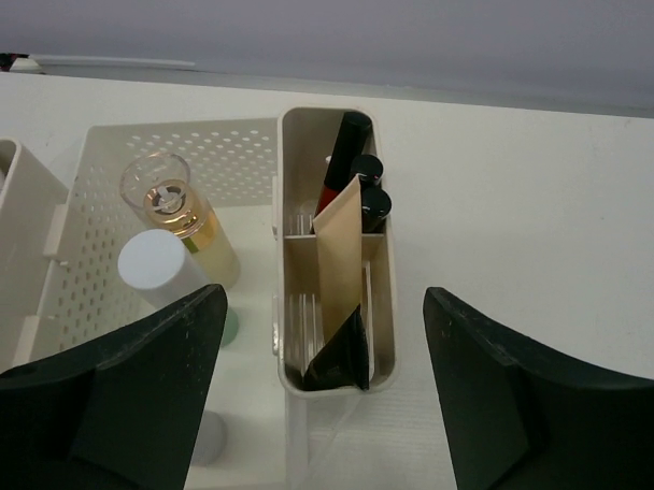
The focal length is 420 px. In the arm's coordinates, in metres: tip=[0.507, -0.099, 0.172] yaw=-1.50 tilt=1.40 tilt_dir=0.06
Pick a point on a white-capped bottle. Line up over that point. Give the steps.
White-capped bottle: pixel (156, 268)
Going straight down, the gripper lands at: (324, 323)
Error right in the image ≈ -0.075 m
Error up in the image ≈ 0.023 m
Image right, in the arm's axes = (cos(yaw), sin(yaw)) = (cos(-1.50), sin(-1.50)) = (0.071, -0.997)
Image up, in the arm's axes = (-sin(yaw), cos(yaw)) = (0.997, 0.071)
Move = error right · image right + error up · image up = -0.075 · (0.071, -0.997) + 0.023 · (0.997, 0.071) = (0.018, 0.076) m
New position = tip + move = (0.507, -0.099) + (0.018, 0.076) = (0.525, -0.023) m
Distance to move = √(0.018² + 0.076²) = 0.078 m
Lined up before moving (within 0.02 m)? 0.078 ≥ 0.02, so no
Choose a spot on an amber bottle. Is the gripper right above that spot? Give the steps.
Amber bottle: pixel (198, 235)
Going straight down, the gripper lands at: (324, 323)
Error right in the image ≈ -0.070 m
Error up in the image ≈ 0.058 m
Image right, in the arm's axes = (cos(yaw), sin(yaw)) = (cos(-1.50), sin(-1.50)) = (0.071, -0.997)
Image up, in the arm's axes = (-sin(yaw), cos(yaw)) = (0.997, 0.071)
Move = error right · image right + error up · image up = -0.070 · (0.071, -0.997) + 0.058 · (0.997, 0.071) = (0.053, 0.074) m
New position = tip + move = (0.507, -0.099) + (0.053, 0.074) = (0.560, -0.025) m
Distance to move = √(0.053² + 0.074²) = 0.091 m
Lined up (within 0.02 m)? 0.091 ≥ 0.02, so no
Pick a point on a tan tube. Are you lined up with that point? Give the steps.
Tan tube: pixel (339, 251)
Going straight down, the gripper lands at: (324, 323)
Error right in the image ≈ 0.005 m
Error up in the image ≈ 0.021 m
Image right, in the arm's axes = (cos(yaw), sin(yaw)) = (cos(-1.50), sin(-1.50)) = (0.071, -0.997)
Image up, in the arm's axes = (-sin(yaw), cos(yaw)) = (0.997, 0.071)
Move = error right · image right + error up · image up = 0.005 · (0.071, -0.997) + 0.021 · (0.997, 0.071) = (0.021, -0.003) m
New position = tip + move = (0.507, -0.099) + (0.021, -0.003) = (0.528, -0.102) m
Distance to move = √(0.021² + (-0.003)²) = 0.021 m
Lined up (within 0.02 m)? 0.021 ≥ 0.02, so no
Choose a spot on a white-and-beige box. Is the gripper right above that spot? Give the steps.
White-and-beige box: pixel (97, 167)
Going straight down, the gripper lands at: (324, 323)
Error right in the image ≈ -0.135 m
Error up in the image ≈ 0.101 m
Image right, in the arm's axes = (cos(yaw), sin(yaw)) = (cos(-1.50), sin(-1.50)) = (0.071, -0.997)
Image up, in the arm's axes = (-sin(yaw), cos(yaw)) = (0.997, 0.071)
Move = error right · image right + error up · image up = -0.135 · (0.071, -0.997) + 0.101 · (0.997, 0.071) = (0.091, 0.142) m
New position = tip + move = (0.507, -0.099) + (0.091, 0.142) = (0.598, 0.043) m
Distance to move = √(0.091² + 0.142²) = 0.169 m
Lined up (within 0.02 m)? 0.169 ≥ 0.02, so no
